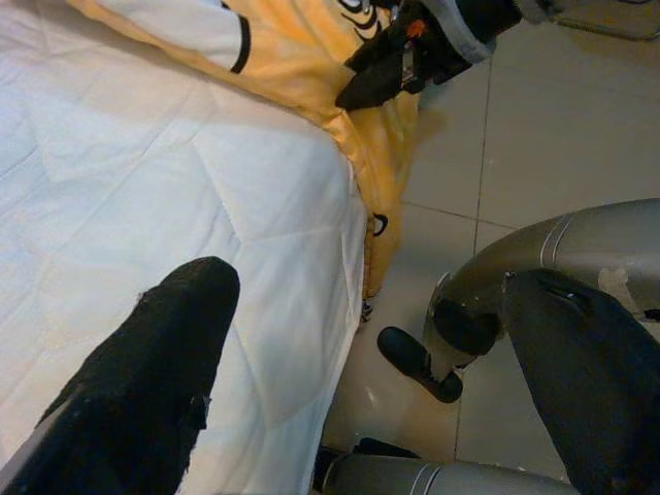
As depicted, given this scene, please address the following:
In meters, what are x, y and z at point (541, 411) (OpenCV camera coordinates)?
(0.041, 0.033, 0.083)

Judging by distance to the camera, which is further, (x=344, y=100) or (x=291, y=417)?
(x=344, y=100)

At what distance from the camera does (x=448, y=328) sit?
58.1cm

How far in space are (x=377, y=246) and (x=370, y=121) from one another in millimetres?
145

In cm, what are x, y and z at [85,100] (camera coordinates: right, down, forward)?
(-18.1, -10.7, 30.4)

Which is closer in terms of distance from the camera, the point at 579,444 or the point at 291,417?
the point at 579,444

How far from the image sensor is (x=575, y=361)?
7.3cm

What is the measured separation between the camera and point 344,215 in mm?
346

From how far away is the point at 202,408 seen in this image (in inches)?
3.10

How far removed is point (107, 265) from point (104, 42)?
192 mm

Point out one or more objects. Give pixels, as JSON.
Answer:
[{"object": "tiled floor", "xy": [515, 133]}]

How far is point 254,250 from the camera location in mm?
280

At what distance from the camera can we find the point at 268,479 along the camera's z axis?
249 millimetres

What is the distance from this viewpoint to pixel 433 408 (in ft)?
2.643

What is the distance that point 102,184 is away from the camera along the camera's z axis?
0.908ft

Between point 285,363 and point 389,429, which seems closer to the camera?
point 285,363

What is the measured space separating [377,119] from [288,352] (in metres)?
0.215

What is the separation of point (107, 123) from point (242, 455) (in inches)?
9.51
